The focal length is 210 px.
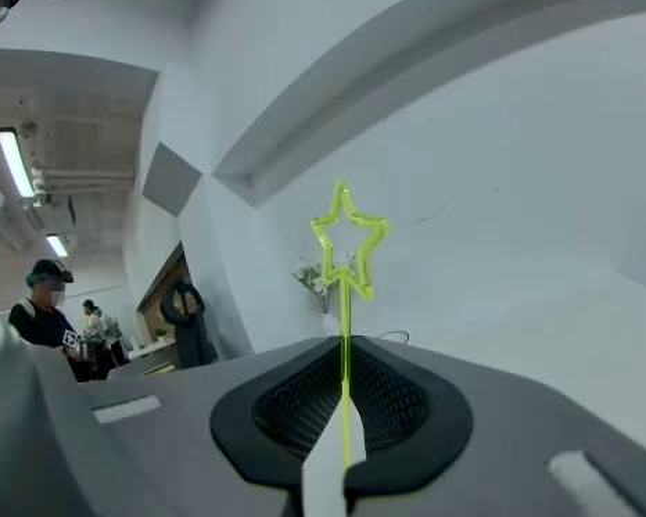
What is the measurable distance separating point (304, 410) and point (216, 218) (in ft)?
2.441

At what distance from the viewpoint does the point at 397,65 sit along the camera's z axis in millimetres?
401

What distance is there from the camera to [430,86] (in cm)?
37.3

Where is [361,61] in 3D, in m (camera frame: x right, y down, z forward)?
(0.087, -0.508, 0.400)

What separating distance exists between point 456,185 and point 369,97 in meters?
0.340

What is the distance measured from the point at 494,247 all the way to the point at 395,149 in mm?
338

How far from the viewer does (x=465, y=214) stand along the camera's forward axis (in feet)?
1.323

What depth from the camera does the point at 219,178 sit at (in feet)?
2.418

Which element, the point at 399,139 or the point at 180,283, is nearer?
the point at 399,139

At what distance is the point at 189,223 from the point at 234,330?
0.499 m

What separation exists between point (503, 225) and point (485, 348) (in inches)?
12.02

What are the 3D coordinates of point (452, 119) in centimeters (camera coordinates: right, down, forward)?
(29.7, -31.9, 36.7)

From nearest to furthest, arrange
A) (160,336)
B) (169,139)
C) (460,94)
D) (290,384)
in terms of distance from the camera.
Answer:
(290,384), (460,94), (169,139), (160,336)

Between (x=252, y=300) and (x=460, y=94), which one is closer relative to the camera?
(x=460, y=94)

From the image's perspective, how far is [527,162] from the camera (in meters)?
0.295

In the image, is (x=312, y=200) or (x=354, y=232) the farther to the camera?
(x=312, y=200)

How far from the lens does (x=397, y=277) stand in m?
0.532

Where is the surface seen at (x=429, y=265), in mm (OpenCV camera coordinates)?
(259, 21, 476)

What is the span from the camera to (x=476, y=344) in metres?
0.428

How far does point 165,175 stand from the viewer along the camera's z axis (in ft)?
2.341

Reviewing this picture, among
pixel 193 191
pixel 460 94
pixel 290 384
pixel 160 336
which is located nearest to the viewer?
pixel 290 384

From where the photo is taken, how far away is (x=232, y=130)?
59.4cm

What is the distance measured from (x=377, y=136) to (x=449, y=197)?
248 mm
